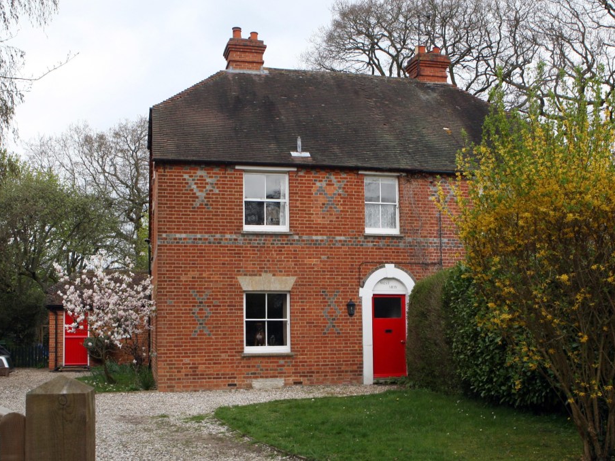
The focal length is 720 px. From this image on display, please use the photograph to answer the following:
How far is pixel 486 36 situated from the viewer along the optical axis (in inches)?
1238

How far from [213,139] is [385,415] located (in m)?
8.89

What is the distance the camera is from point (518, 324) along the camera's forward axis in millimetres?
7604

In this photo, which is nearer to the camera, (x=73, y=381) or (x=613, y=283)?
(x=73, y=381)

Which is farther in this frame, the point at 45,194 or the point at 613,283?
the point at 45,194

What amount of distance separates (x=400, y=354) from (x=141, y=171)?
2253cm

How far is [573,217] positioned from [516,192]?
0.69 metres

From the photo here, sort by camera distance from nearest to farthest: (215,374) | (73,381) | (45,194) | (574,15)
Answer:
(73,381) < (215,374) < (574,15) < (45,194)

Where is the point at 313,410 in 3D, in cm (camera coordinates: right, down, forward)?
(10, 313, 1244)

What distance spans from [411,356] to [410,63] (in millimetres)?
11215

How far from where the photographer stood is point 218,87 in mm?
19868

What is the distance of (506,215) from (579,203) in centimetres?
75

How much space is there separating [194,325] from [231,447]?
7.39m

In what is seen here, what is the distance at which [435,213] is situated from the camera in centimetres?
1864

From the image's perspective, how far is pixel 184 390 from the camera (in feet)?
54.4

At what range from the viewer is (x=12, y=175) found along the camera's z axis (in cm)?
865

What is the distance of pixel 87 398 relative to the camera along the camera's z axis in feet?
8.63

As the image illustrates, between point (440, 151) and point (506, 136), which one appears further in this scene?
point (440, 151)

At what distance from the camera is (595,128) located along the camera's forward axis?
7.34 metres

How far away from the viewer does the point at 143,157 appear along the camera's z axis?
3708cm

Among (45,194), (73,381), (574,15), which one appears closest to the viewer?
(73,381)

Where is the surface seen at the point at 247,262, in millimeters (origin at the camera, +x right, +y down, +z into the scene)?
(-1461, 767, 17346)

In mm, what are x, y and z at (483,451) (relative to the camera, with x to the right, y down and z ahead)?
(2156, 2715, 8794)
